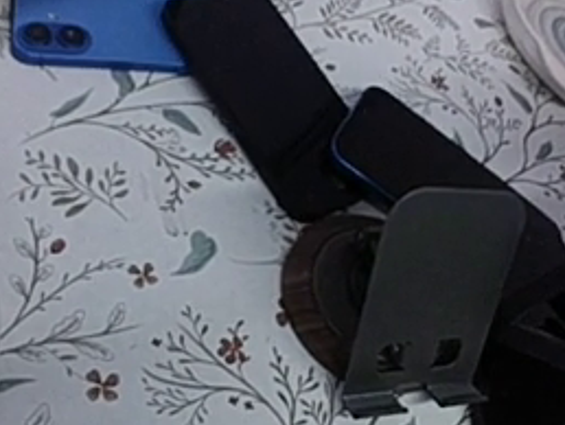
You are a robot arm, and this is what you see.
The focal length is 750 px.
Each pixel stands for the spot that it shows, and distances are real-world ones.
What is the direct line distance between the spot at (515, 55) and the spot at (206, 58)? 26.5 centimetres
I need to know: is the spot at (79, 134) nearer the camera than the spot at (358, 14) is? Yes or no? yes
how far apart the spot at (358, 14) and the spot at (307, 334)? 25.2 centimetres
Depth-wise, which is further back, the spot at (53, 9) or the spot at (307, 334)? the spot at (53, 9)
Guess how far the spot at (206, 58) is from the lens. 38.4 centimetres
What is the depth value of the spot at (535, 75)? 53.1 centimetres
